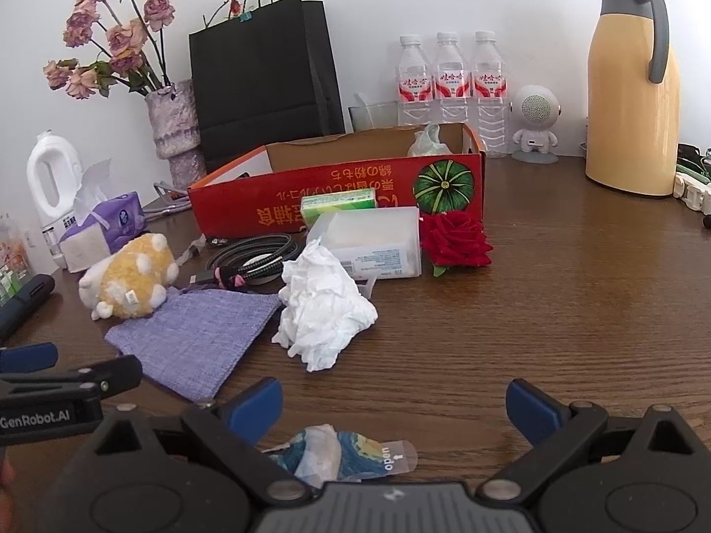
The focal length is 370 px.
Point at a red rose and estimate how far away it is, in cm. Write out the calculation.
Position in the image: (453, 239)
Edges: (421, 246), (484, 233)
Apparent span = √((484 − 421)² + (246 − 233)²) = 64 px
Real span ≈ 5.0 cm
Distance = focal length × real span ÷ apparent span = 370 × 5.0 ÷ 64 = 28.9 cm
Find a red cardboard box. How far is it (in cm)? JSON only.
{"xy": [253, 196], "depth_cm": 36.1}
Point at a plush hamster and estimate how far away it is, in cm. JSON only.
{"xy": [127, 285], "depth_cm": 23.6}
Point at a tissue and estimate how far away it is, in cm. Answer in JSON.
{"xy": [324, 312], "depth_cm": 21.3}
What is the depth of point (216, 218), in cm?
38.0
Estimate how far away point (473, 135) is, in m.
0.399
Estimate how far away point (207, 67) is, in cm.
50.3
